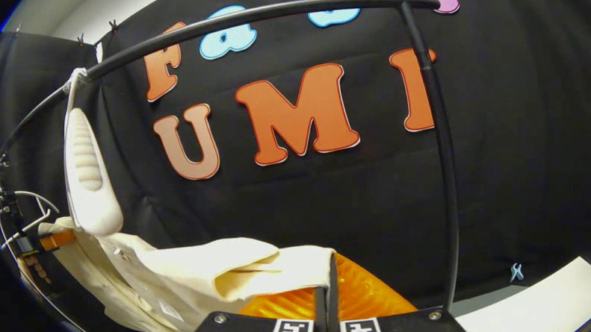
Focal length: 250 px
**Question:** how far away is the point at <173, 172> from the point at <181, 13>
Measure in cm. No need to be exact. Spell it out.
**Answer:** eighty-six centimetres

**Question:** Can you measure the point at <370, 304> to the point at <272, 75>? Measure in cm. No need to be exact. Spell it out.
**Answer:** eighty-two centimetres

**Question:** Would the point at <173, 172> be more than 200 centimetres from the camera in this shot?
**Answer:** no

